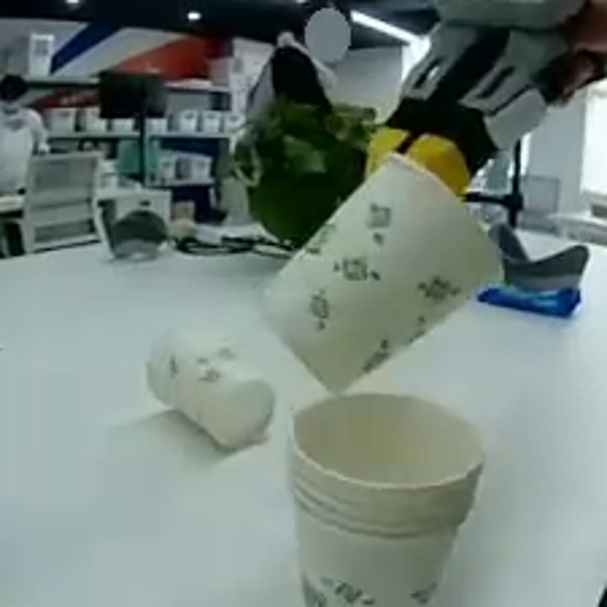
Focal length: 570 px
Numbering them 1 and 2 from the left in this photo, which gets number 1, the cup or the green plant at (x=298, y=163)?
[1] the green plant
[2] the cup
1

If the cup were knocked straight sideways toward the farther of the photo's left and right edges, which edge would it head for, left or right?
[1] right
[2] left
2

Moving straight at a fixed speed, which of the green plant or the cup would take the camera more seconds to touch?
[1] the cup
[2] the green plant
2

